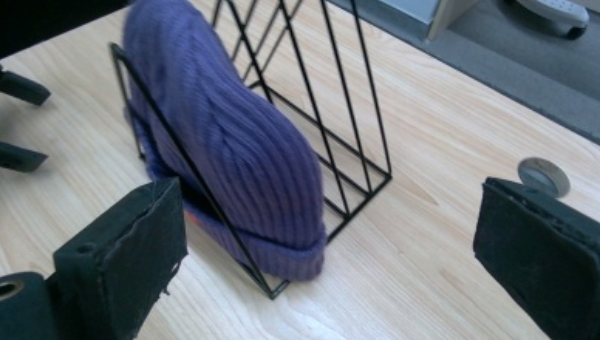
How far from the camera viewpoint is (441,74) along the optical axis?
0.41m

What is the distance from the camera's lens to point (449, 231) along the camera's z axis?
297 mm

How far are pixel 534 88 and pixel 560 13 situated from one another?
411 mm

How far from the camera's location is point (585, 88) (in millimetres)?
1270

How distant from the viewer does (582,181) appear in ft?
1.08

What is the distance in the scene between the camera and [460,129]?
36.5 centimetres

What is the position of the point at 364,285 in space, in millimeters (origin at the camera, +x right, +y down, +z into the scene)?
(52, 93, 269)

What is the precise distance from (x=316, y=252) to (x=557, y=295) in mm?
166

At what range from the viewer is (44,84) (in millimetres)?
389

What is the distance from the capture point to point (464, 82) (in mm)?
409

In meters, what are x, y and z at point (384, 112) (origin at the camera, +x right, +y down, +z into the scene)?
(0.095, -0.065, 0.377)

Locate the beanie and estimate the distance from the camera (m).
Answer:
[229, 147], 0.159 m

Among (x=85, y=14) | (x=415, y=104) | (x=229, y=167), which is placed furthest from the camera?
(x=85, y=14)

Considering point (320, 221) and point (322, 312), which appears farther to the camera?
point (322, 312)

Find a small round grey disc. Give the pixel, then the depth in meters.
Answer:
[543,175], 0.335 meters

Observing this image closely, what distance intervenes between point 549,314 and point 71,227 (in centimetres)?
33.4

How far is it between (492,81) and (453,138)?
3.704 feet

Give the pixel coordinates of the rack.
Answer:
[345,84]

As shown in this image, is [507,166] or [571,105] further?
[571,105]

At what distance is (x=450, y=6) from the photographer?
4.431 ft
